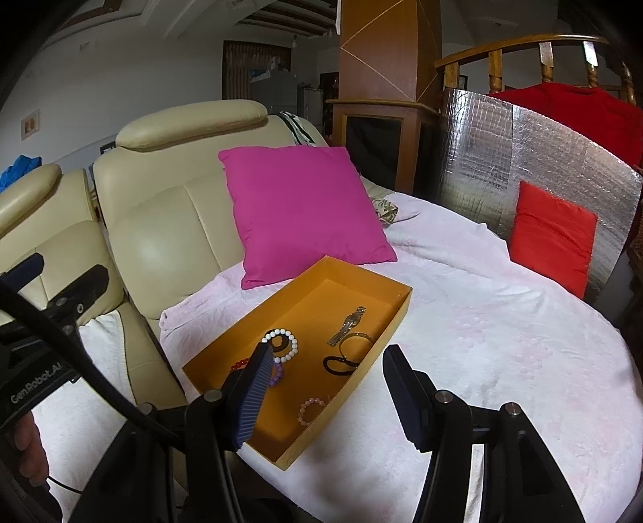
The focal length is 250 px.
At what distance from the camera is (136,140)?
0.436 m

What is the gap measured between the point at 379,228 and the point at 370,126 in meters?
0.596

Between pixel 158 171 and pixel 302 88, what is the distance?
4.591m

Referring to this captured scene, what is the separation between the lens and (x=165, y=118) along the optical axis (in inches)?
18.49

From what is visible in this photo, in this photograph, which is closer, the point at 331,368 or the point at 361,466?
the point at 361,466

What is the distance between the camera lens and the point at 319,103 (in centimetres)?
404.7

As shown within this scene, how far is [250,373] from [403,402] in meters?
0.060

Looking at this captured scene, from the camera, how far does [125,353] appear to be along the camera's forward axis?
0.374 metres

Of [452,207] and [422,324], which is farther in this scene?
[452,207]

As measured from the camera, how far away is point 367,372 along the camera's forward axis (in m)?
0.367

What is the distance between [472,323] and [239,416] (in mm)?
508

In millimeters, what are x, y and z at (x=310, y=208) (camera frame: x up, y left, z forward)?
(171, 36, 551)

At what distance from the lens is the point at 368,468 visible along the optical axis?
25.2 centimetres

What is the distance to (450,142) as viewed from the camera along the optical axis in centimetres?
88.6

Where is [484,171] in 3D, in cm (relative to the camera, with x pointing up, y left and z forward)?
(49.1, -70.6, 85.2)

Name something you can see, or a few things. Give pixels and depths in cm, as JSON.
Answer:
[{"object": "shallow orange cardboard tray", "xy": [373, 317], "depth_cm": 46.1}]

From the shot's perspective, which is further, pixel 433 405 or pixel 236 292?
pixel 236 292

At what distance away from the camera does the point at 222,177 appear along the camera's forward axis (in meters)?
0.586
